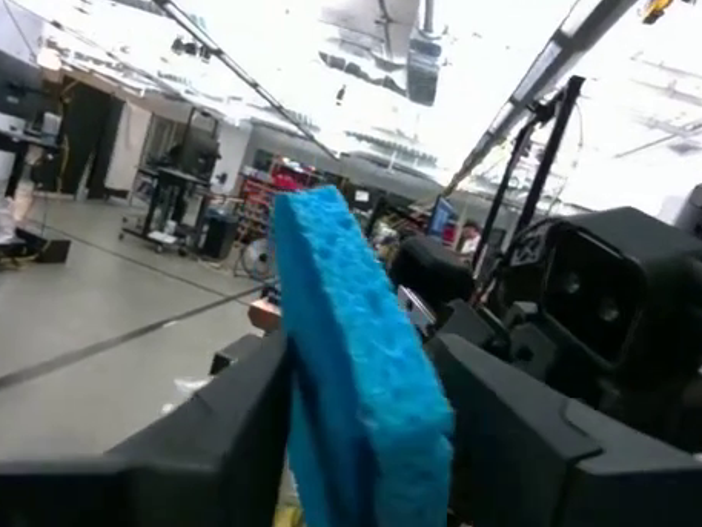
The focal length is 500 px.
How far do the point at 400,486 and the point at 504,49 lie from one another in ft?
14.45

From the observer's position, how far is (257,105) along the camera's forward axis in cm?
535.9

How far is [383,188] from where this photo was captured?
5.39 m

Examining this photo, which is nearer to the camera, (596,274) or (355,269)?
(355,269)

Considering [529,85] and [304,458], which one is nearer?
[304,458]

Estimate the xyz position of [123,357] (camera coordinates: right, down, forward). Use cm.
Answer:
(-131.6, 54.2, 279.6)

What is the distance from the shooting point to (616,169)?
455.5cm

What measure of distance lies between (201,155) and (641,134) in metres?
4.37

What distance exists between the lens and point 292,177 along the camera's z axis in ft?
18.17

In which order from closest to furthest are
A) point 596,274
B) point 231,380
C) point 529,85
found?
point 231,380 → point 596,274 → point 529,85

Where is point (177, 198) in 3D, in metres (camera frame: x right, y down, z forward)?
(-2.005, -0.743, 5.650)

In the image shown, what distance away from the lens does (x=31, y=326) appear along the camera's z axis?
2.77 metres

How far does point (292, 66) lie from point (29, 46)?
255.6 centimetres

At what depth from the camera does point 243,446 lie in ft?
0.21

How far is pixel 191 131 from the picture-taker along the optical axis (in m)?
5.56

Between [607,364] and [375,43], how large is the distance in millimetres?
5136

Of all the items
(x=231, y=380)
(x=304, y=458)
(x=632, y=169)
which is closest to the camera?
(x=231, y=380)

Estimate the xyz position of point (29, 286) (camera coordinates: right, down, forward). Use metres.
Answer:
(-2.254, 0.161, 3.359)

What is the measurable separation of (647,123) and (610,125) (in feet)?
0.91

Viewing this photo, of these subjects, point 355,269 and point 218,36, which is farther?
point 218,36

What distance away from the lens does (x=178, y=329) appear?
352.3cm

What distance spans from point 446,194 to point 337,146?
1251mm

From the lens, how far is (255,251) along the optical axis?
5.74 metres
